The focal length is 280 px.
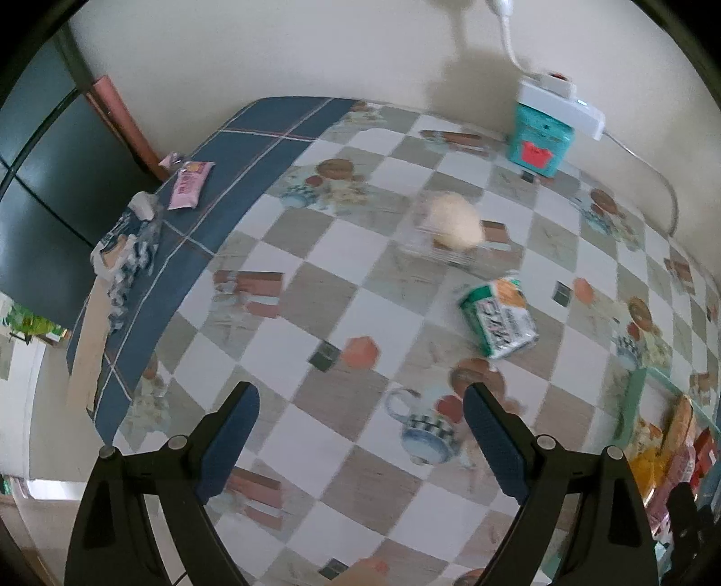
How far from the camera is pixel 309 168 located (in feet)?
1.061

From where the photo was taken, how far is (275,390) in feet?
0.741

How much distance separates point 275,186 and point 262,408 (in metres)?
0.264

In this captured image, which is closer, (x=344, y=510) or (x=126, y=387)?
(x=344, y=510)

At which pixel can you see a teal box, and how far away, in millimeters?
(539, 144), 239 millimeters

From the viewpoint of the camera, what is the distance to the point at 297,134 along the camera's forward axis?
36.4cm

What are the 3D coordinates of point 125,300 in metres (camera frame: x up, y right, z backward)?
(0.013, -0.327, -0.283)

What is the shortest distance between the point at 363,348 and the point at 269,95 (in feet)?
1.915

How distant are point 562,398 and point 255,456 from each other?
0.275 m

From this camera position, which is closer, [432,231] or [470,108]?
[432,231]

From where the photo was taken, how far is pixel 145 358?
25.4 cm

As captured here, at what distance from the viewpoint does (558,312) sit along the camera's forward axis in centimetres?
21.6

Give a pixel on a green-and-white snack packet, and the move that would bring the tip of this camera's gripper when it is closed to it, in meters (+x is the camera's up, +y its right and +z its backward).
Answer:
(498,318), offset (0.028, 0.109, -0.067)

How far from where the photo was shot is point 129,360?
25.7 cm

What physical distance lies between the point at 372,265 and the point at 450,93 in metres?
0.313

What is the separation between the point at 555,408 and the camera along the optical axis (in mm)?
186

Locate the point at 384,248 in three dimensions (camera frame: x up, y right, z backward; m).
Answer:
(0.059, 0.024, -0.263)

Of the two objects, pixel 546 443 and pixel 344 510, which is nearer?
pixel 546 443

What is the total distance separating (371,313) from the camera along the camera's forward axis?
0.241 m

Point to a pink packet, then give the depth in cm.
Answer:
(189,185), 31.8 cm
